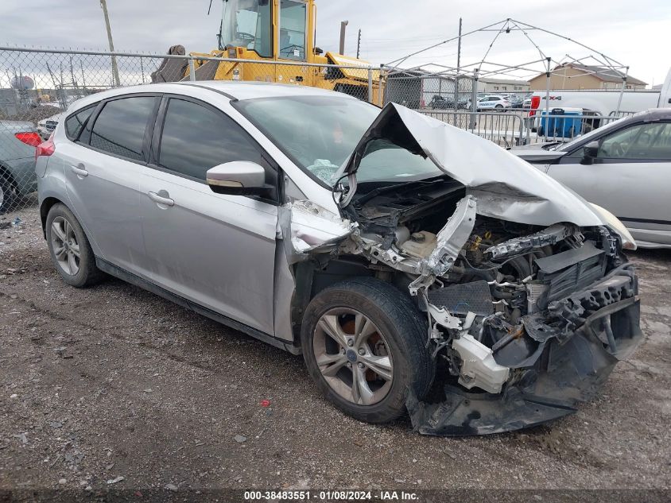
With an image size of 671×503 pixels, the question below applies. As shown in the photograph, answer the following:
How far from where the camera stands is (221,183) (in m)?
2.85

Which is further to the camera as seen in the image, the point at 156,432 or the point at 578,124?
the point at 578,124

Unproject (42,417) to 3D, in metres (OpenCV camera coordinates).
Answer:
(-1.63, 0.93, 2.92)

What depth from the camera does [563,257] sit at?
2.74 metres

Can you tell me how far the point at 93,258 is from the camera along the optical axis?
452 centimetres

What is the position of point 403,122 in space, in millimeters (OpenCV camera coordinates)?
(357, -676, 2752)

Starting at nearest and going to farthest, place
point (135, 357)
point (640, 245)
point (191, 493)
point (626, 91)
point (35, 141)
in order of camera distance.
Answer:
point (191, 493) < point (135, 357) < point (640, 245) < point (35, 141) < point (626, 91)

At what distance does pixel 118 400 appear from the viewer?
3103mm

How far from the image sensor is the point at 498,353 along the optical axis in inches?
95.8

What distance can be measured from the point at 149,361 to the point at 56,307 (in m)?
1.43

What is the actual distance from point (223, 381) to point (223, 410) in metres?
0.32

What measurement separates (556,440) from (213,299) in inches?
84.8

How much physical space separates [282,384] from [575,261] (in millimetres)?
1836

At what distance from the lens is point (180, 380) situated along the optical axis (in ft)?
10.9

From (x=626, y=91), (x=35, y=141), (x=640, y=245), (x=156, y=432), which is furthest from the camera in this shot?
(x=626, y=91)

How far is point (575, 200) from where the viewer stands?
2.92 metres

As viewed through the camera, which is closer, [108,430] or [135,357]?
[108,430]

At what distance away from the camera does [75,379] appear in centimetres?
332

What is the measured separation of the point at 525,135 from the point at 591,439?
8805mm

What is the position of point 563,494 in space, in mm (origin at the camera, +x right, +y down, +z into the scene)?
(1024, 1093, 2356)

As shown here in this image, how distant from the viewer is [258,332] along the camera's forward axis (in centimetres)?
323

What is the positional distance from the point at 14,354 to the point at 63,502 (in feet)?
5.63

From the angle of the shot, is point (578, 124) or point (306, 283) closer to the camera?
point (306, 283)
